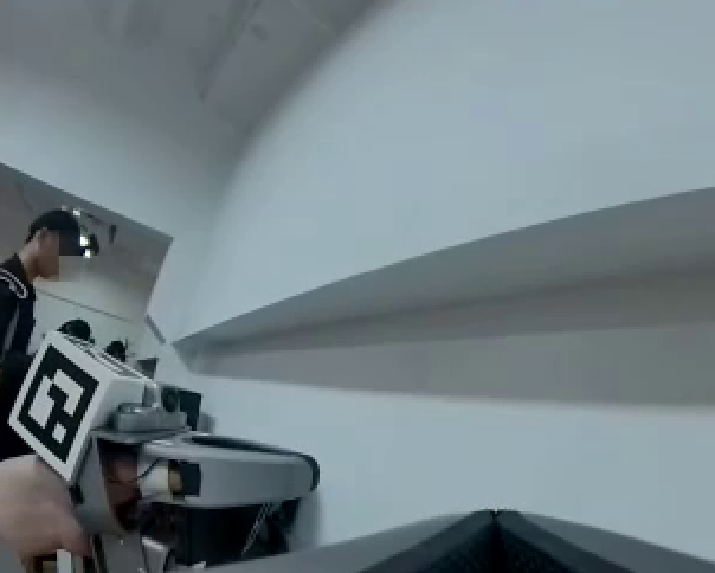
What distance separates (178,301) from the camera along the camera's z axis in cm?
262.8

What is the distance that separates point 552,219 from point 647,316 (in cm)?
18.4

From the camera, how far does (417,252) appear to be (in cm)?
45.2

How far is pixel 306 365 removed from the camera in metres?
1.000

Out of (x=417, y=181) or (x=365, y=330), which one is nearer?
(x=417, y=181)

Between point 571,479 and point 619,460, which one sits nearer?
point 619,460

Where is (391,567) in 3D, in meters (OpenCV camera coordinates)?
(0.003, 0.063, 0.068)

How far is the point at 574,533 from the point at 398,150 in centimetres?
63.5

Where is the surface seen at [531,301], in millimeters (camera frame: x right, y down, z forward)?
(245, 18, 473)

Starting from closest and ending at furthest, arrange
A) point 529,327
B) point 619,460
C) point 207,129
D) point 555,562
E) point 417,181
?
point 555,562, point 619,460, point 529,327, point 417,181, point 207,129

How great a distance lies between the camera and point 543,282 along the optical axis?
43.5cm

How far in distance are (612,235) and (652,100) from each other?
0.144 meters

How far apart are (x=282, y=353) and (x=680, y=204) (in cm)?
111.6

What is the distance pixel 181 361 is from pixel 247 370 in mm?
1762

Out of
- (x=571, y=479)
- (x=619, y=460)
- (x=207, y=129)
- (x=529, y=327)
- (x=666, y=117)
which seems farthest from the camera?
(x=207, y=129)

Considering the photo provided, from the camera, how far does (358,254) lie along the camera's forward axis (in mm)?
585

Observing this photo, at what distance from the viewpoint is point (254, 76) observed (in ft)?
8.431

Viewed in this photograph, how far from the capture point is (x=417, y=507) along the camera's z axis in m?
0.509

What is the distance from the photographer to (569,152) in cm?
31.0

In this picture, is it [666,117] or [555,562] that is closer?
[555,562]

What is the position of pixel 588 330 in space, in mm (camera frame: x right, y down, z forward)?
(284, 50, 381)

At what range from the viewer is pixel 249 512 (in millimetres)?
227

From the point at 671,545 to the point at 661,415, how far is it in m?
0.145
